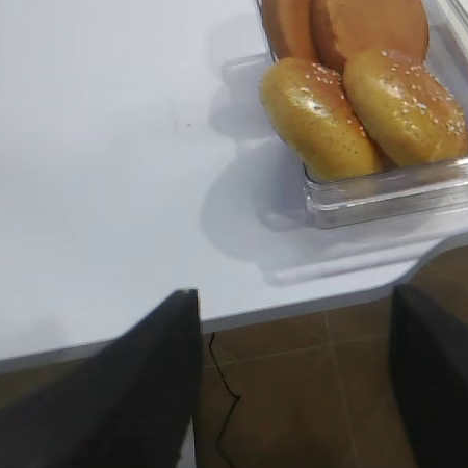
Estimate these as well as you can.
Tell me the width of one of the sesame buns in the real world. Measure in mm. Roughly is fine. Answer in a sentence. One of the sesame buns is roughly 75 mm across.
